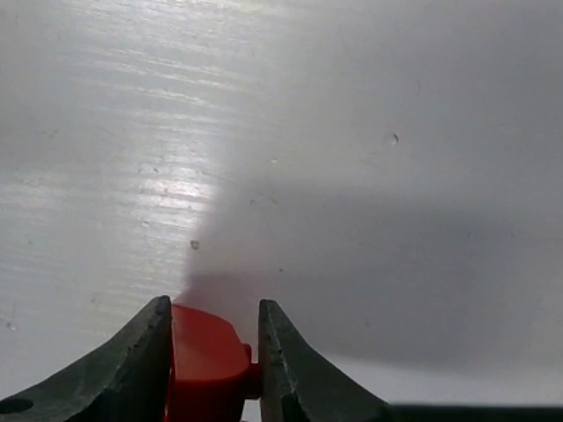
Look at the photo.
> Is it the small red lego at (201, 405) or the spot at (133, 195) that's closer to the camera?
small red lego at (201, 405)
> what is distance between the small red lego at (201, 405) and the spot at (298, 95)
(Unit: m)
0.08
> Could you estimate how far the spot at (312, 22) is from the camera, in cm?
14
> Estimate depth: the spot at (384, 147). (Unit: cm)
15
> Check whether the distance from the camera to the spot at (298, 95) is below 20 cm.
Yep.
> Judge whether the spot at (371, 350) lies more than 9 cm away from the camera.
Yep.
